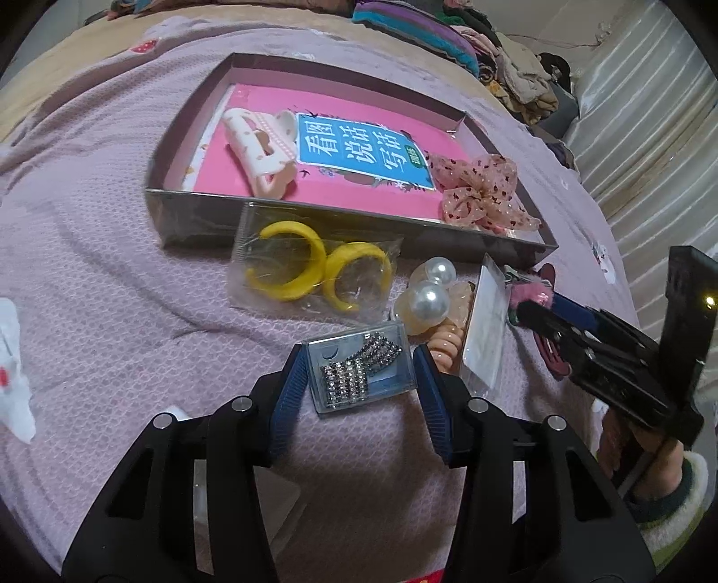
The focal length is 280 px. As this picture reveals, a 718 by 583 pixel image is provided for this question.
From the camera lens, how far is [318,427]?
110mm

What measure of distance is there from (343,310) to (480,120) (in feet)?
1.60

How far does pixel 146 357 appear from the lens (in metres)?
0.09

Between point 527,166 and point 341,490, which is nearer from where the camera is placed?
point 341,490

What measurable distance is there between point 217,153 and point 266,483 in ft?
0.65

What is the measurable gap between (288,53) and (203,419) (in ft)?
1.43

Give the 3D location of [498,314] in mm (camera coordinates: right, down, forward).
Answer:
(87, 18, 156)

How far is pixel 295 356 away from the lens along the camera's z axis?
10.5cm

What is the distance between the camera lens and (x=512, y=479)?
4.6 centimetres

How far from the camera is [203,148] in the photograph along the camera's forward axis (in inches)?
6.17

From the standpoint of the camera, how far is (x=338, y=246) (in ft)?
0.42

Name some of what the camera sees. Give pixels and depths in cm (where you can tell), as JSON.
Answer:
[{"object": "grey tray", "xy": [199, 221], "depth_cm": 10.8}, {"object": "clear packet", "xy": [483, 327]}, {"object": "pink bow", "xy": [483, 192], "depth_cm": 21.6}]

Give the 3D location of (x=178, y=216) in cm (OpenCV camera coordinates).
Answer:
(-8.1, -3.1, 10.3)

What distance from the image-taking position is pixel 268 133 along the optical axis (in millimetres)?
145

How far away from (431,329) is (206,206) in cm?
12.8

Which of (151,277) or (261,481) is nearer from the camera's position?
(261,481)

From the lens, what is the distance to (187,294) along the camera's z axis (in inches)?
4.43

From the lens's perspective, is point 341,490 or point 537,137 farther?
point 537,137
